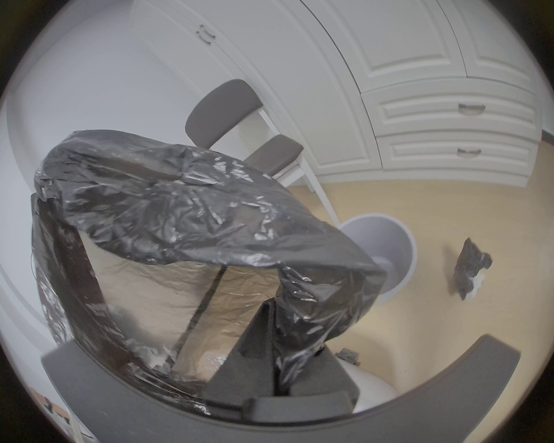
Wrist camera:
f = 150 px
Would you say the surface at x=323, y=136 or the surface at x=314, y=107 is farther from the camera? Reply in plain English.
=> The surface at x=323, y=136 is further.
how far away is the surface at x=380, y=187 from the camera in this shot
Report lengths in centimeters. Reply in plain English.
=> 65.8 centimetres, roughly.
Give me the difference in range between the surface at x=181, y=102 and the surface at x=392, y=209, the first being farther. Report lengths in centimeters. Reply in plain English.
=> 23.5 centimetres.
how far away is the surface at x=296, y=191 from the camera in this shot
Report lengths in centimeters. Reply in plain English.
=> The camera is 108.6 centimetres from the surface at x=296, y=191.
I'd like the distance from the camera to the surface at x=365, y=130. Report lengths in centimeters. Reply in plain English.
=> Roughly 50.8 centimetres from the viewpoint.
